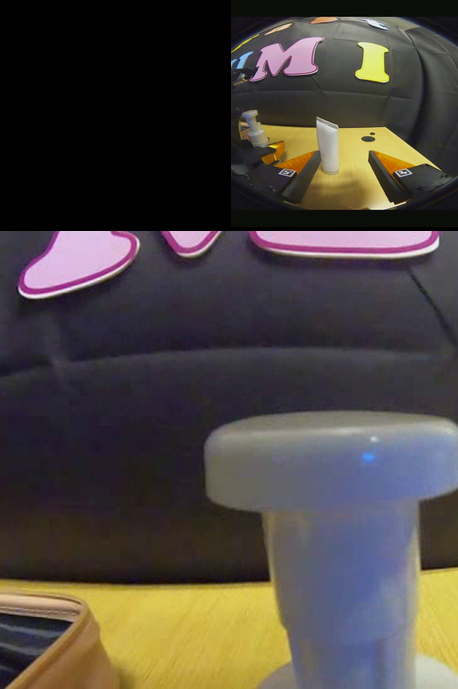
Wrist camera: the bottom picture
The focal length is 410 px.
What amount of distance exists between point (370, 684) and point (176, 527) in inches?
13.05

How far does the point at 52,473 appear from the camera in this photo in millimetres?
382

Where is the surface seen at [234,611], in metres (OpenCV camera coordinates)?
(-0.002, 0.152, 0.351)

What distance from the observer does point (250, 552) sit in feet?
1.260

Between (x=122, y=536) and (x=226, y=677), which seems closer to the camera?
(x=226, y=677)

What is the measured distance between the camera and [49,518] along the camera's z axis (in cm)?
40.9

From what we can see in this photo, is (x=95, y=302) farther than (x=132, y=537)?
No

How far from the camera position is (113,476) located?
0.371 meters

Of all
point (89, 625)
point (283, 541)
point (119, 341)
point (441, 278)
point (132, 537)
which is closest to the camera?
point (283, 541)

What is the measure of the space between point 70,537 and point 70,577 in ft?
0.222

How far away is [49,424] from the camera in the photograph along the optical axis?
36.2cm

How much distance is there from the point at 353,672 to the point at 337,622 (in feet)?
0.045

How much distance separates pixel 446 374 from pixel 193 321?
0.208 metres

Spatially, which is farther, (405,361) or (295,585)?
(405,361)

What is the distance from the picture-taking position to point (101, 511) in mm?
390

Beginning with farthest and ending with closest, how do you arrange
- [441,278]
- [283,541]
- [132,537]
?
[132,537] → [441,278] → [283,541]

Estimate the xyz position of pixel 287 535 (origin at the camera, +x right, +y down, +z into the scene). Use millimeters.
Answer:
(9, 13, 61)

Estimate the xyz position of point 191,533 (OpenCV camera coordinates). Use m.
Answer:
(-0.037, 0.076, 0.384)

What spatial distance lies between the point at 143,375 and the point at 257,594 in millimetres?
248

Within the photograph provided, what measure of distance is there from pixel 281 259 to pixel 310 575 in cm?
30.2

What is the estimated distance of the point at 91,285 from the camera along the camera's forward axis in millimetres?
311

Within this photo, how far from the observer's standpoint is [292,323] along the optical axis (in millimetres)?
301

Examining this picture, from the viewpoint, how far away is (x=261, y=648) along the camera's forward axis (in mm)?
288
